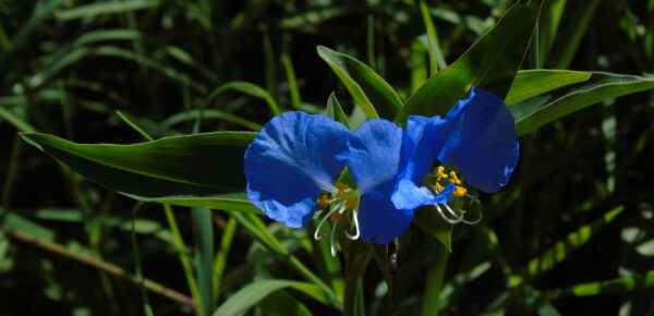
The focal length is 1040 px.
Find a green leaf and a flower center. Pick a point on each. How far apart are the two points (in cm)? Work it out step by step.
Green leaf: at (164, 167), depth ~ 18.9 cm
Flower center: at (338, 210), depth ~ 18.1 cm
Gap across the image ~ 3.2 cm
Depth gap = 18.9 - 18.1 = 0.8 cm
Straight-line distance = sqrt(gap across the image**2 + depth gap**2) = sqrt(3.2**2 + 0.8**2) = 3.3 cm
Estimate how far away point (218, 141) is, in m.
0.187
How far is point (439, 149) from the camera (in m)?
0.176
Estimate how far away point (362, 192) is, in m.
0.174
